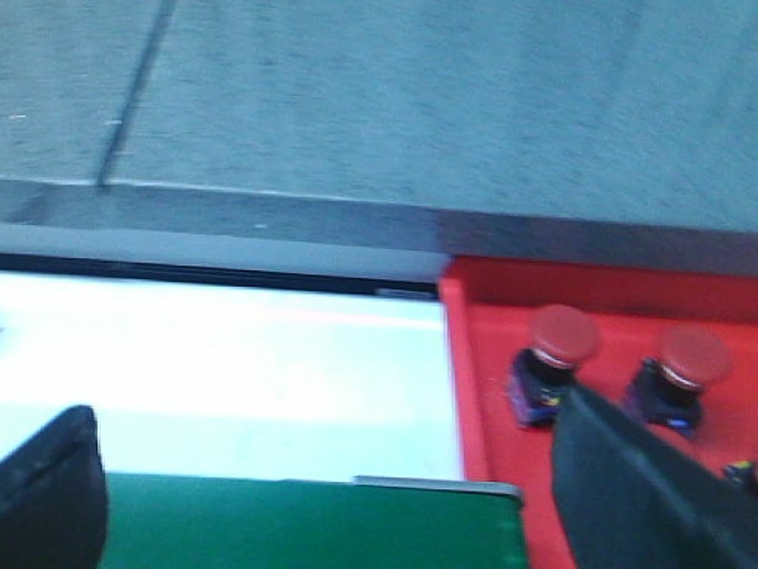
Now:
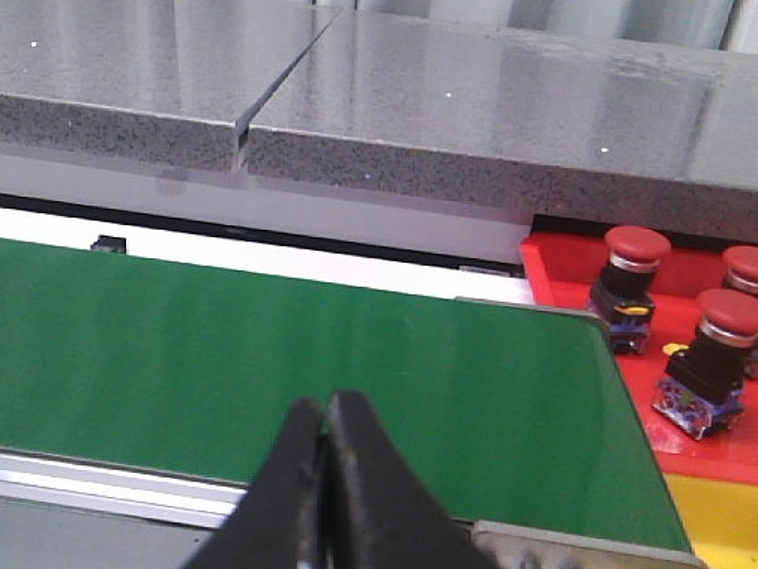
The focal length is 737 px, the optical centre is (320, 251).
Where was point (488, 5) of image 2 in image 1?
out of view
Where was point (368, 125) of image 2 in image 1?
[257, 153]
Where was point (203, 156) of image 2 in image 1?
[62, 215]
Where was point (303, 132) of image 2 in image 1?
[177, 185]
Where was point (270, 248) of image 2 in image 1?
[163, 288]
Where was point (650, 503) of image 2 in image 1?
out of view
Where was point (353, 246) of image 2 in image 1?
[256, 277]
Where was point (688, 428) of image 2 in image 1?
hidden
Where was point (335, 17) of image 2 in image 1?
out of view
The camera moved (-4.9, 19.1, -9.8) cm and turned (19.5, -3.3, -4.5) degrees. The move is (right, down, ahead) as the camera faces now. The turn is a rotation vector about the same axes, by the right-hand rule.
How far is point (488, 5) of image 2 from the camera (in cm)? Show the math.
In image 1: out of view, so can't triangulate
Depth ~ 111.6 cm
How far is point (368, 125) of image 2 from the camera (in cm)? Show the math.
In image 1: (257, 153)
Lens distortion: small
Without the rotation = (257, 153) rotated by (-19.5, 3.3, 4.5) degrees = (297, 403)
Shift in y = 403 - 125 = 278 px
Pixels from centre = 403 - 251 = 152 px
Depth = (focal length * move down - pixels from centre * move ahead) / shift = (737 * 19.1 - 152 * (-9.8)) / 278 = (14076.7 - (-1489.6)) / 278 = 15566.3 / 278 = 56.0 cm
